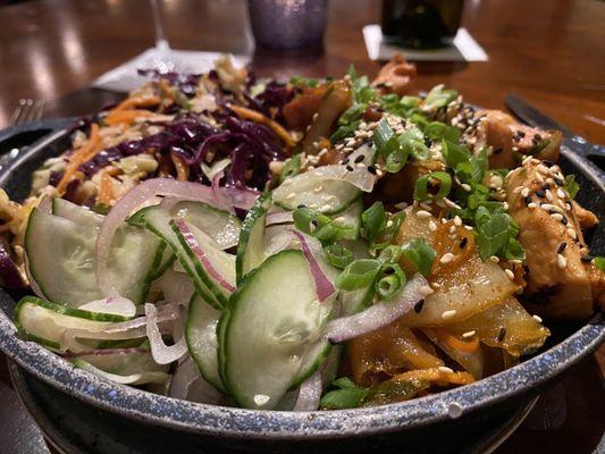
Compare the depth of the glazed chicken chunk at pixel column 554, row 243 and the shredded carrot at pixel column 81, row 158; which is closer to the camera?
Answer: glazed chicken chunk
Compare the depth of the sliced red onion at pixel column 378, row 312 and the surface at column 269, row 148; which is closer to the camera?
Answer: sliced red onion at pixel column 378, row 312
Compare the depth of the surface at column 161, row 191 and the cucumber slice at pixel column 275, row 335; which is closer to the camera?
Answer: cucumber slice at pixel column 275, row 335
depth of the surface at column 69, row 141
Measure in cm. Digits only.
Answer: 37.0
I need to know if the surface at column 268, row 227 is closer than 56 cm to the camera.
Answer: yes
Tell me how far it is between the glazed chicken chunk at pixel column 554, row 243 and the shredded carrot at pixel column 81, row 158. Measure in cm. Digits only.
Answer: 20.3
